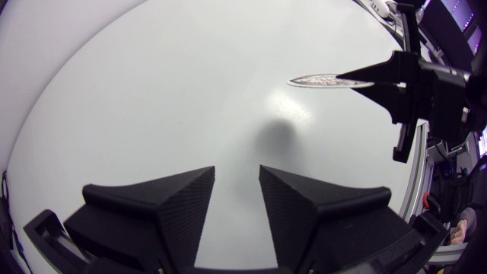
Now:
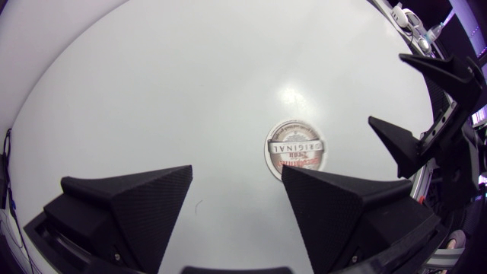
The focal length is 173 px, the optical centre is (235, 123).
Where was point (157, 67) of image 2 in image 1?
[131, 106]
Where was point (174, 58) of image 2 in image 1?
[147, 95]
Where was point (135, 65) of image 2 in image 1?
[109, 105]
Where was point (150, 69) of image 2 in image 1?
[124, 109]
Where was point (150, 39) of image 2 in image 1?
[121, 75]
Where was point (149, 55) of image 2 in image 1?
[121, 93]
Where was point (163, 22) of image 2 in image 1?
[133, 53]
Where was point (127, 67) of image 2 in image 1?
[101, 108]
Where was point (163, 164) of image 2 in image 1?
hidden
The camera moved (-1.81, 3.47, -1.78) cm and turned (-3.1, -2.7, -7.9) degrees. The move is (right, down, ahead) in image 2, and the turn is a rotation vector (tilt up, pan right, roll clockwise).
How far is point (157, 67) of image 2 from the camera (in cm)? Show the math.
Same point in image 1: (131, 106)
Lens distortion: too large to triangulate
Depth by eye ~ 27.4 cm
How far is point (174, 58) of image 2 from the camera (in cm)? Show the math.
Same point in image 1: (147, 95)
Lens distortion: too large to triangulate
Depth by eye ~ 28.1 cm
